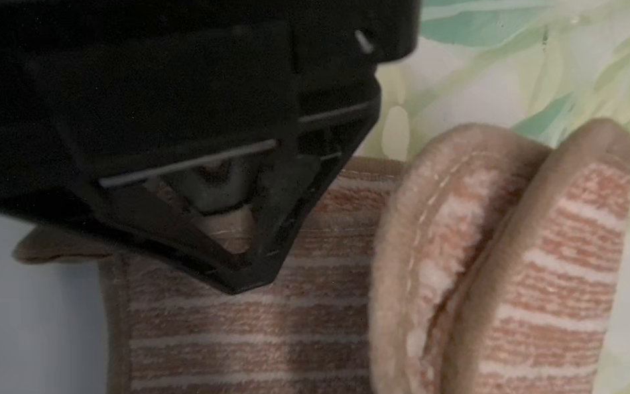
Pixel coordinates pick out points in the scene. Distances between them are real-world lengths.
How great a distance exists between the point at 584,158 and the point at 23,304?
0.630 ft

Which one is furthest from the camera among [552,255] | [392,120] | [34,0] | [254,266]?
[392,120]

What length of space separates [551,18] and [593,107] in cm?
3.3

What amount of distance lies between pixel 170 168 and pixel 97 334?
0.432ft

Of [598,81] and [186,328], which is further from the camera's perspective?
[186,328]

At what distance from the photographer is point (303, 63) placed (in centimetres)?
6.3

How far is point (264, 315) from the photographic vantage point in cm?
15.9

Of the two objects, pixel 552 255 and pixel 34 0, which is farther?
pixel 552 255

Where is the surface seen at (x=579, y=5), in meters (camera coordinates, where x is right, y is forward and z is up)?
(0.090, 0.136, 0.062)

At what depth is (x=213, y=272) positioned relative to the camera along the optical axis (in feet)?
0.440

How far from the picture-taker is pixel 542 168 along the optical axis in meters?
0.100

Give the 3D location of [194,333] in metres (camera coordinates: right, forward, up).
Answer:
(-0.038, 0.165, -0.043)

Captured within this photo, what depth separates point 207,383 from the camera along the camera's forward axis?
0.163 meters

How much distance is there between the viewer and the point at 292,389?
0.157 m

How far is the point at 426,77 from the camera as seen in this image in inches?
5.92

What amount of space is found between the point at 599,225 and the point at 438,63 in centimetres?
7.7

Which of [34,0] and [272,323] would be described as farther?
[272,323]

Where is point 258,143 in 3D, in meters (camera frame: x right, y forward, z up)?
(-0.007, 0.071, 0.007)

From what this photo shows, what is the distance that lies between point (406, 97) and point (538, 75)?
0.047 m

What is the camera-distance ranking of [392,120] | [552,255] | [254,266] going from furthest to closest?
1. [392,120]
2. [254,266]
3. [552,255]

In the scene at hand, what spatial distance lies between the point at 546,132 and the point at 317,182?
0.092m

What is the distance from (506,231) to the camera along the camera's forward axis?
0.315ft

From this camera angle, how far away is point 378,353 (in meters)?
0.087
